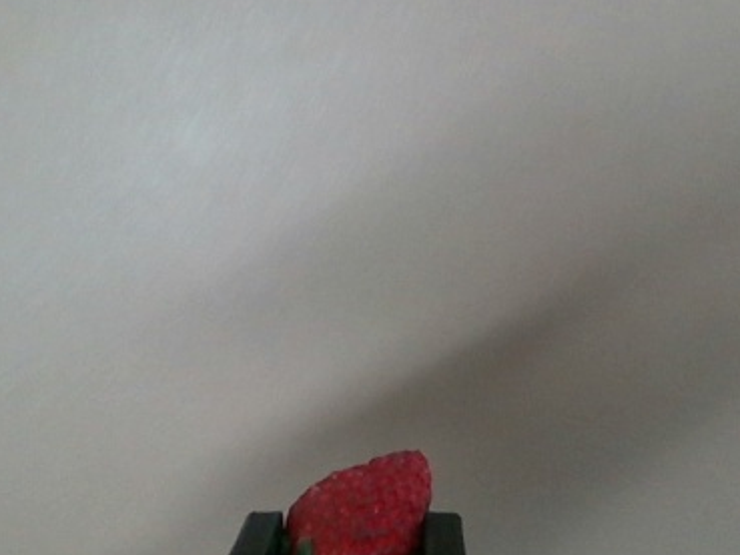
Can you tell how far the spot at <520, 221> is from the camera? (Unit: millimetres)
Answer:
approx. 281 mm
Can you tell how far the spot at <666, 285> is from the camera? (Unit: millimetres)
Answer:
approx. 286 mm
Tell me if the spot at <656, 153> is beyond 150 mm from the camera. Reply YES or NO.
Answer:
YES
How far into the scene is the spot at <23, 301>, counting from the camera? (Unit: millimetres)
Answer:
approx. 281 mm
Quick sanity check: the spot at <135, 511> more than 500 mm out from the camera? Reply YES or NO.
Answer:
NO
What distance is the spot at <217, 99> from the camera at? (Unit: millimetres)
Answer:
approx. 271 mm
